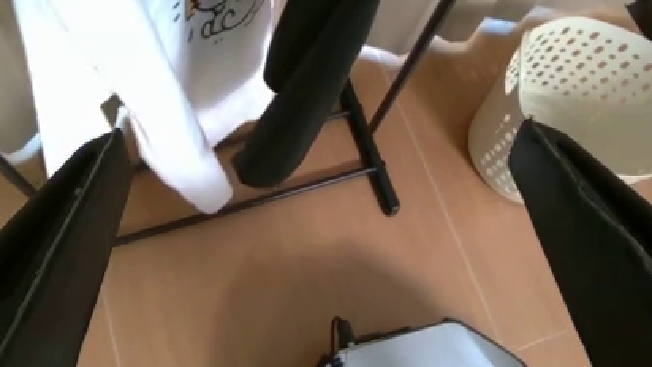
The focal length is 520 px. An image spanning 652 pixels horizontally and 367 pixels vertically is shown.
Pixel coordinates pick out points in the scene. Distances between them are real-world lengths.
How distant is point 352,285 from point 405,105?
20.23 inches

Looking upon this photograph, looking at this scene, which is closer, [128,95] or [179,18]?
[128,95]

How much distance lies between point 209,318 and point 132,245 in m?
0.251

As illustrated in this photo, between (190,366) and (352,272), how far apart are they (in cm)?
42.2

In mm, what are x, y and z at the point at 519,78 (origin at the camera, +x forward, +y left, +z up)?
(1007, -369, 203)

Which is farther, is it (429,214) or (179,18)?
(429,214)

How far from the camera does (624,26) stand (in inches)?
64.89

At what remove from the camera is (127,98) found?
1.415ft

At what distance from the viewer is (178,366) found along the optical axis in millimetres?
1120

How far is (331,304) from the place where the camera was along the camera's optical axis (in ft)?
3.974

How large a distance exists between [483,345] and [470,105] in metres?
0.710

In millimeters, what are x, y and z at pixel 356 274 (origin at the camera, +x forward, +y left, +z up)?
(1242, -71, -214)

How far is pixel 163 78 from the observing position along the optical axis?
0.441m

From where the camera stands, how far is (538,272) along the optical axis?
1.313 metres

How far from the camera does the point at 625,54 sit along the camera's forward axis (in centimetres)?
123.6

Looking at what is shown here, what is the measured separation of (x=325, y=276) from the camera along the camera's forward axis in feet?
4.037

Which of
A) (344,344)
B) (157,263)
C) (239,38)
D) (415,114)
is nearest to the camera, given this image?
(239,38)

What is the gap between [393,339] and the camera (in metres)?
0.947

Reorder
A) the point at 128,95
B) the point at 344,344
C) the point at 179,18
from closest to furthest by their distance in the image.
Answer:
the point at 128,95, the point at 179,18, the point at 344,344

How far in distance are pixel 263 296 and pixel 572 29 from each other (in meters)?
0.939

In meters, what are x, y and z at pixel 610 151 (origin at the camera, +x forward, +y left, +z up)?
(1.319, -0.698, 0.082)

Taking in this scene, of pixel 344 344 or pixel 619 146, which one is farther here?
pixel 619 146

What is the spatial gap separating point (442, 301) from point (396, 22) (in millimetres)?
693
